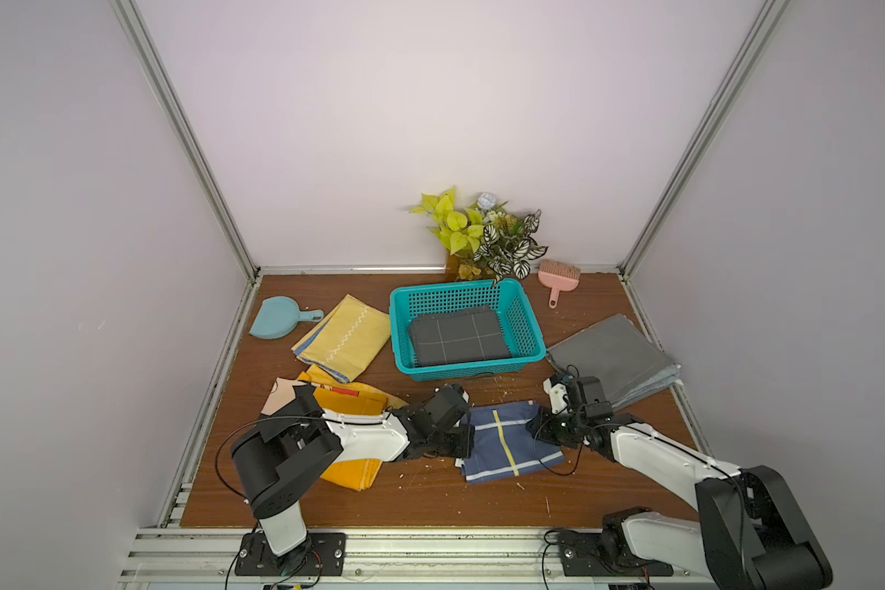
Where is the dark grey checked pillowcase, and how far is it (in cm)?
(473, 333), 106.7 cm
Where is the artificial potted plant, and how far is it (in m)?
(475, 253), 0.932 m
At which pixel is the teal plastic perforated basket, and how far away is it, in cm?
(486, 326), 107.5 cm
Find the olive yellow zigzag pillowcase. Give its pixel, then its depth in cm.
(341, 343), 105.0 cm
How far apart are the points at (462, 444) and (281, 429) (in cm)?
40.8
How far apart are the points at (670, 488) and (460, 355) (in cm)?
55.1
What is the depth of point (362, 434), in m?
0.545
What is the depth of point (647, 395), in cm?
95.4
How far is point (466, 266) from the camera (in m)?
1.069
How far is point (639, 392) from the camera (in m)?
0.950
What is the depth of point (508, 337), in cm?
106.6
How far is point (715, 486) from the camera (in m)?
0.443
